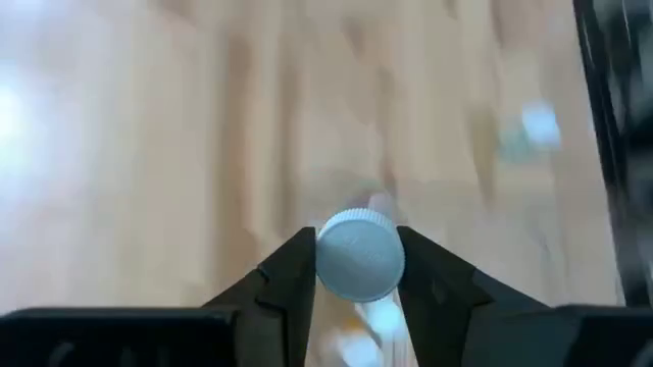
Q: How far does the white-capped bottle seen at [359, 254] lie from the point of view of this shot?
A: 4 inches.
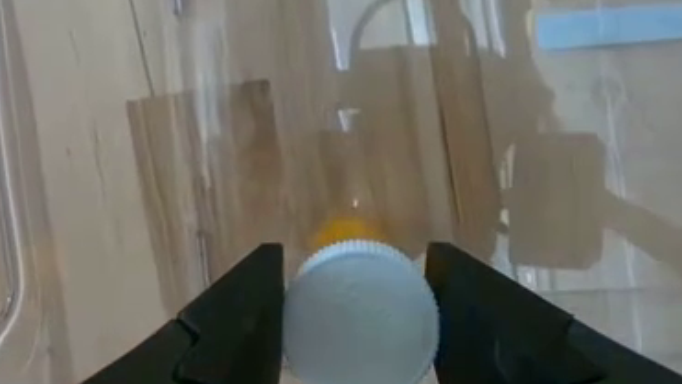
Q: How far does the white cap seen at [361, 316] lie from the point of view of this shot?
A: 4 inches.
